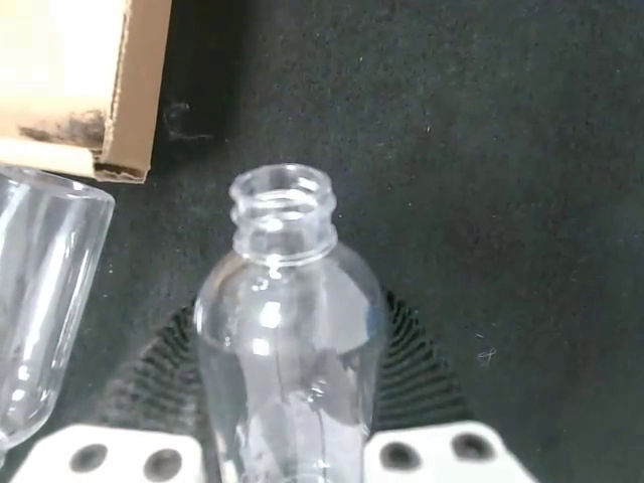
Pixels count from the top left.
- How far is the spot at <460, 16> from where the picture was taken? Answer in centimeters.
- That's 17.7 centimeters.
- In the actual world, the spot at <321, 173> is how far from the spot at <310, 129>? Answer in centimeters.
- Just about 1.8 centimeters.
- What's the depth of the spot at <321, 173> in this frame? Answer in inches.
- It's 7.0 inches away.
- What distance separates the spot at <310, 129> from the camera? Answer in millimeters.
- It's 177 millimeters away.
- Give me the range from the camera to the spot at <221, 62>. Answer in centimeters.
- Somewhere near 17.2 centimeters.
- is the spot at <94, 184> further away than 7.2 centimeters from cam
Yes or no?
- Yes
